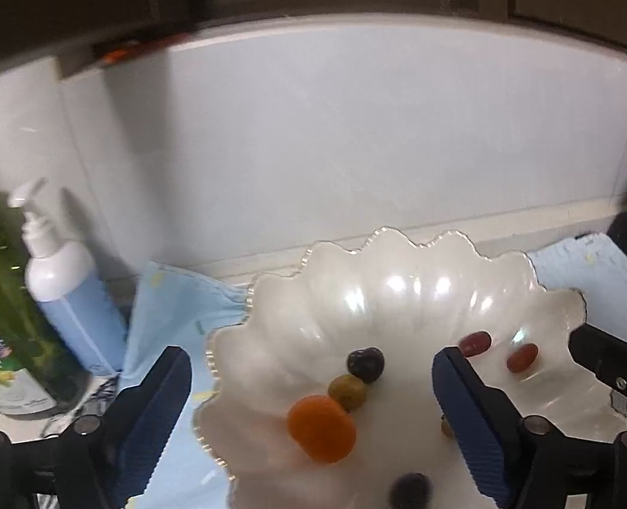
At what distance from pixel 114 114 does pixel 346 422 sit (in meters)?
0.264

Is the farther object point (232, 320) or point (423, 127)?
point (232, 320)

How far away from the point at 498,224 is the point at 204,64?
0.317m

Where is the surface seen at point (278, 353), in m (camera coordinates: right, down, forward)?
(-0.027, 0.076, 0.274)

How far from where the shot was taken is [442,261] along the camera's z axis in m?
0.308

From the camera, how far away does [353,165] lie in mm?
291

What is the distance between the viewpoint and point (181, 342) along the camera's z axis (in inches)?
12.15

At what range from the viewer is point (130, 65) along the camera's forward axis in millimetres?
208

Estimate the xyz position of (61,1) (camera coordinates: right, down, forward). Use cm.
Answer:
(-10.4, -10.5, 9.8)

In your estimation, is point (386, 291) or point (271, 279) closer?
point (271, 279)

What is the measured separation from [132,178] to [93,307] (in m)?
0.106

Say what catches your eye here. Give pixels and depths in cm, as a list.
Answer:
- white pump bottle (68, 289): 22.5 cm
- dark round fruit (365, 364): 25.9 cm
- scalloped white dish (435, 278): 30.8 cm
- small green fruit (348, 391): 24.3 cm
- orange fruit (320, 428): 20.2 cm

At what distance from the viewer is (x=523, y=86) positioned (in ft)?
0.879

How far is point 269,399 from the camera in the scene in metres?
0.245

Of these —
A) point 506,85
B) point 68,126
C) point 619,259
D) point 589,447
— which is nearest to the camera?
point 589,447

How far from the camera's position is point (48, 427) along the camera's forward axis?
0.786 feet

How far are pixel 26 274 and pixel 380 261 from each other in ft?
0.967

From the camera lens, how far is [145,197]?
270 millimetres
